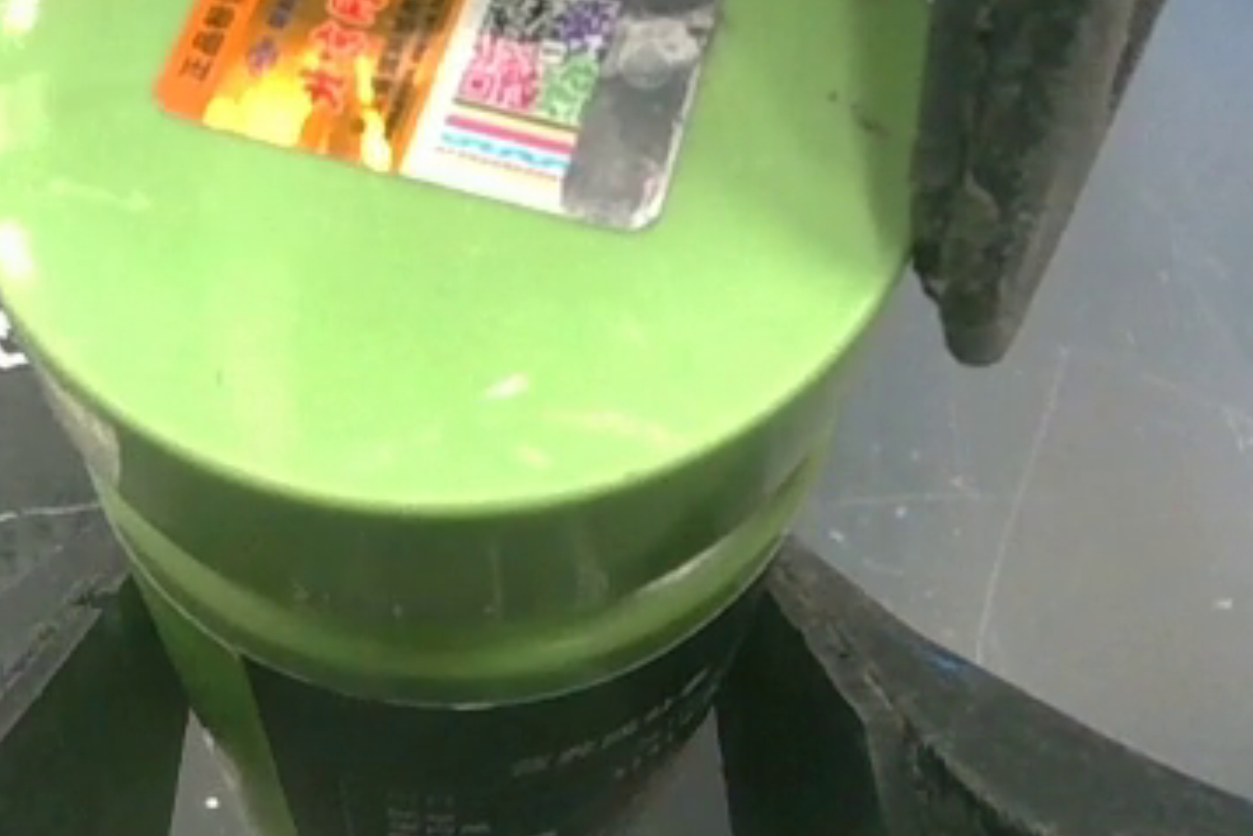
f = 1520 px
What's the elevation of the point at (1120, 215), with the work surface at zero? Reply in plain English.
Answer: The point at (1120, 215) is 0.0 centimetres above the work surface.
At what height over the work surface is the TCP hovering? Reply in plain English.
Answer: To bring its tips level with the work surface, the hand must descend 22.1 centimetres.
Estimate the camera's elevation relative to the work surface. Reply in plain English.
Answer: The camera is 35.4 centimetres above the work surface.
